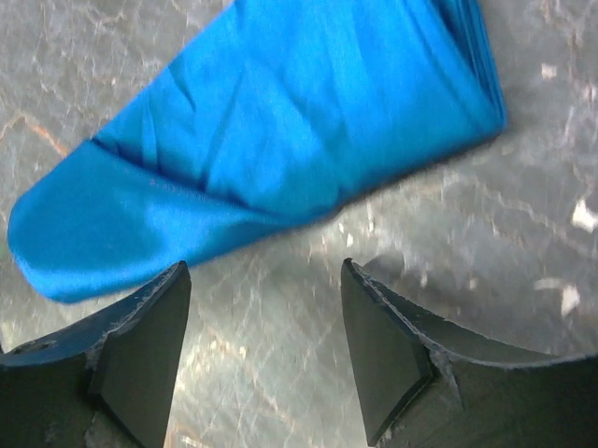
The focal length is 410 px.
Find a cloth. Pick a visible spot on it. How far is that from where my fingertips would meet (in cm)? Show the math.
Where the fingertips would meet: at (264, 270), depth ≈ 15.0 cm
Cloth: at (321, 93), depth ≈ 14.7 cm
Ahead = object depth − fingertip depth = 14.7 − 15.0 = -0.3 cm
Right of the fingertips ≈ 2.1 cm
Down from the fingertips ≈ -6.5 cm
Total distance = √(ahead² + right² + down²) = √((-0.3)² + 2.1² + (-6.5)²) = 6.8 cm
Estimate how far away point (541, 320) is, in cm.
12.5
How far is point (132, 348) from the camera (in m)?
0.087
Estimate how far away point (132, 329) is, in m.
0.087
